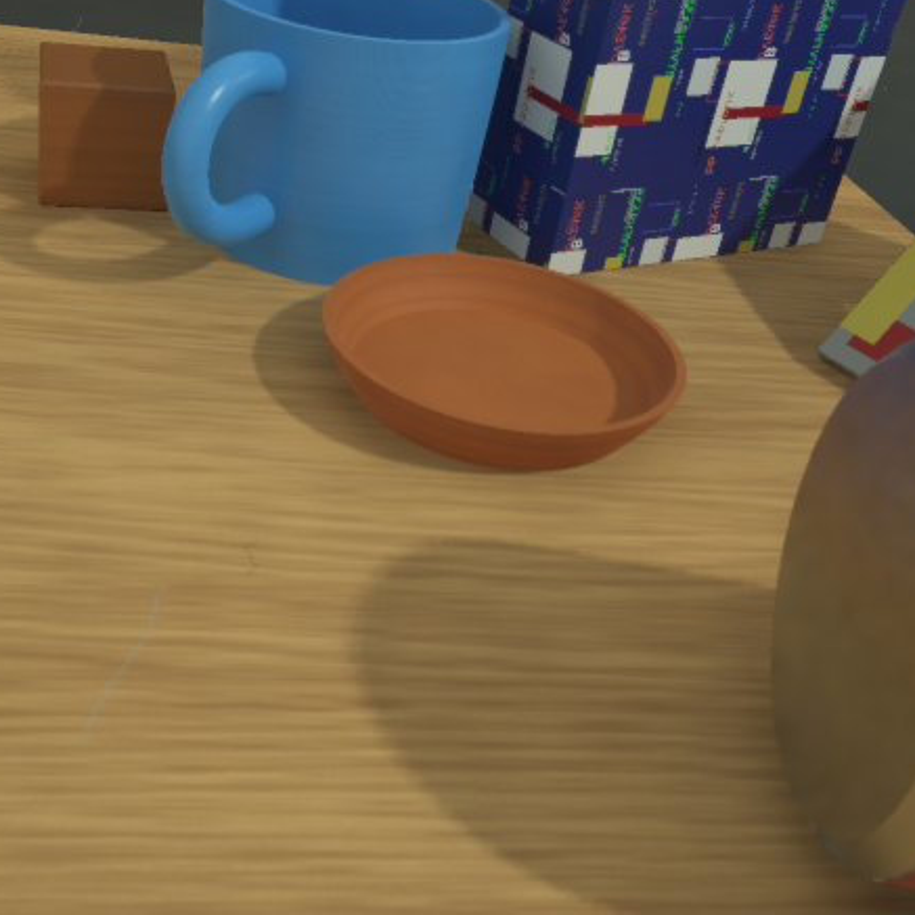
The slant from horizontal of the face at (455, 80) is 88°.
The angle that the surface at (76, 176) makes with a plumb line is 0°.
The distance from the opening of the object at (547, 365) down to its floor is 0.011 m.
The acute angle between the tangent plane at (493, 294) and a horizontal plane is 59°.
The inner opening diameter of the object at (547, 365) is 0.076 m.
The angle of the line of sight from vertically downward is 57°.
